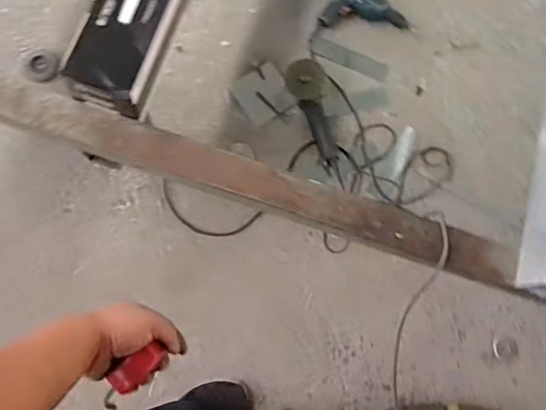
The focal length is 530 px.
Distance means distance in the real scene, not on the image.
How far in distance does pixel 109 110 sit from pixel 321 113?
2.225 feet

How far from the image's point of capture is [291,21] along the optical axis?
1.701 meters

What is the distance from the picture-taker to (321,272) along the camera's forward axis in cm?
147.3

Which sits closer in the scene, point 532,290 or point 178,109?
point 532,290

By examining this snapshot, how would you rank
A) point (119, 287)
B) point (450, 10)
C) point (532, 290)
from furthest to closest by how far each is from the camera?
point (450, 10) > point (119, 287) > point (532, 290)

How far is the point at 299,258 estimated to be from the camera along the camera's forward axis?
147.6 centimetres

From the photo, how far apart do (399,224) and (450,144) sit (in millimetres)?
690

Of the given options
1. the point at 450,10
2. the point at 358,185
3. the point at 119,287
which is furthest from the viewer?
the point at 450,10

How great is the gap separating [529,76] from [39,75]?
1.557 m

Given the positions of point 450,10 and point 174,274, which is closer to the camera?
point 174,274

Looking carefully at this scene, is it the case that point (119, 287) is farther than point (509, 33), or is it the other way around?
point (509, 33)

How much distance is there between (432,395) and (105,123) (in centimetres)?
112.1

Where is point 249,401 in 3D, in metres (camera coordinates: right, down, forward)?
(-0.063, 0.503, 1.399)

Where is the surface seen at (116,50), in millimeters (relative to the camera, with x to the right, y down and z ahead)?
(-300, -296, 986)

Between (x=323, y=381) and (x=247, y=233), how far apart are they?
439mm

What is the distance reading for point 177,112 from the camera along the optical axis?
4.910ft

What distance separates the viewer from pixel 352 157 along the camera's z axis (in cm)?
152.6

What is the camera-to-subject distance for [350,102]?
1591 millimetres

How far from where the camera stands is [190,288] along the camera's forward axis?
1442 millimetres

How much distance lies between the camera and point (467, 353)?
4.907 ft

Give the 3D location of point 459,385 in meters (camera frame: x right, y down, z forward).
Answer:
(0.505, 0.485, 1.487)

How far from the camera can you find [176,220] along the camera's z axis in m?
1.459

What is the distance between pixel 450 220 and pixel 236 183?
754mm
